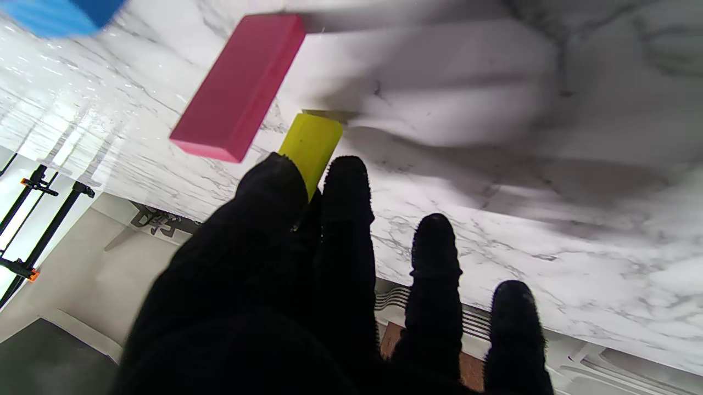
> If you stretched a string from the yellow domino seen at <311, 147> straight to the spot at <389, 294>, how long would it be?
~17 in
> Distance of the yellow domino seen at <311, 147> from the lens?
~5 in
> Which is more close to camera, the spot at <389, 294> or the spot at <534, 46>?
the spot at <534, 46>
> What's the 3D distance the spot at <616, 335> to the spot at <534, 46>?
~14 in
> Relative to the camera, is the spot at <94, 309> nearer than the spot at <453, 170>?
no
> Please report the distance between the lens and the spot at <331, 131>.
~5 in
